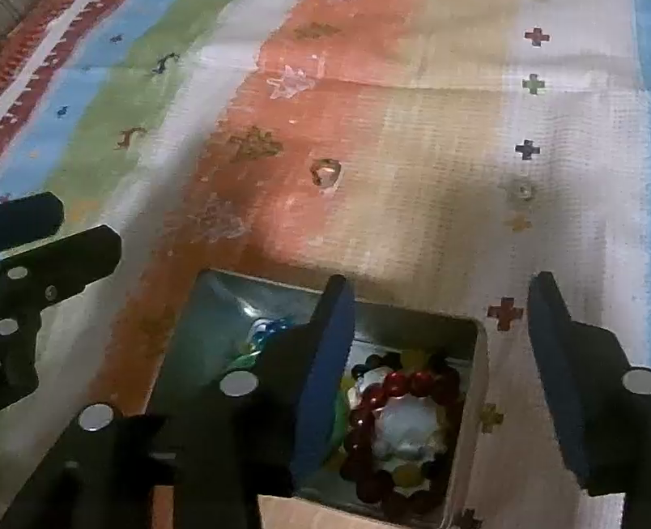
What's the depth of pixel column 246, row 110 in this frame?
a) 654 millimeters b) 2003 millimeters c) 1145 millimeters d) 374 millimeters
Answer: d
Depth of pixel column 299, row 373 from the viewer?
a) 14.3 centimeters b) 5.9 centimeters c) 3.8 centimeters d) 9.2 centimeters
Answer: d
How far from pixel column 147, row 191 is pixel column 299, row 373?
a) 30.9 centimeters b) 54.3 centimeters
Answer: a
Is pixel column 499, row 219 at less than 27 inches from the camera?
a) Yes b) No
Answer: a
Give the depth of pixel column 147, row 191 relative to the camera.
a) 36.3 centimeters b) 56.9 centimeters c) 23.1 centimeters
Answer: a
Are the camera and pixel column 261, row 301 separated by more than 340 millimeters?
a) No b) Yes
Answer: a
